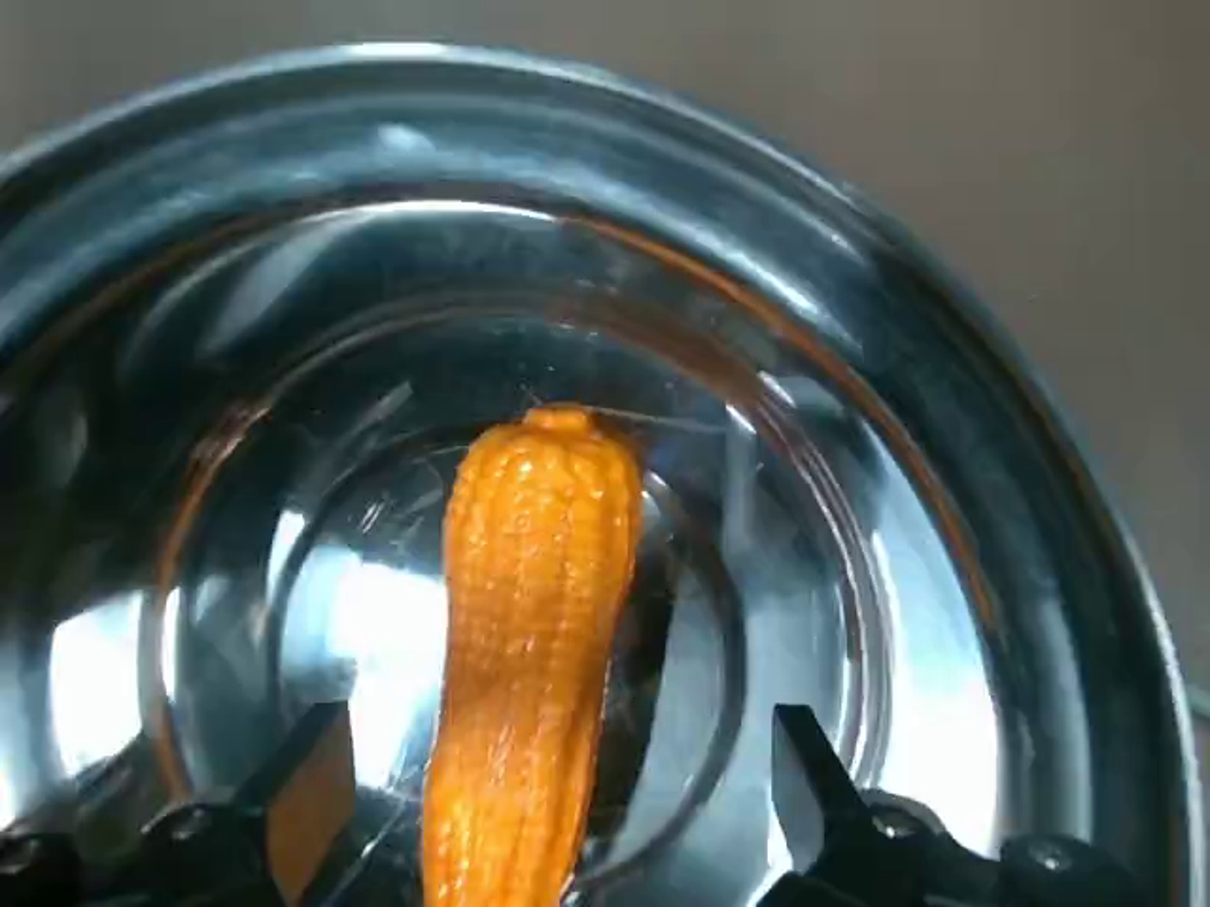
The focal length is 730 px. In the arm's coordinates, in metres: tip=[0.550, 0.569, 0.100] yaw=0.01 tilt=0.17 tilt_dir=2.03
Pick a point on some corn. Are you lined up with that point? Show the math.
Corn: pixel (528, 626)
Where the gripper would land: (578, 687)
Error right in the image ≈ -0.012 m
Error up in the image ≈ 0.015 m
Image right, in the arm's axes = (cos(yaw), sin(yaw)) = (cos(0.01), sin(0.01)) = (1.000, 0.010)
Image up, in the arm's axes = (-sin(yaw), cos(yaw)) = (-0.010, 1.000)
Move = error right · image right + error up · image up = -0.012 · (1.000, 0.010) + 0.015 · (-0.010, 1.000) = (-0.012, 0.015) m
New position = tip + move = (0.550, 0.569) + (-0.012, 0.015) = (0.538, 0.584) m
Length of the move = √((-0.012)² + 0.015²) = 0.019 m
Lined up (within 0.02 m)? 0.019 < 0.02, so yes
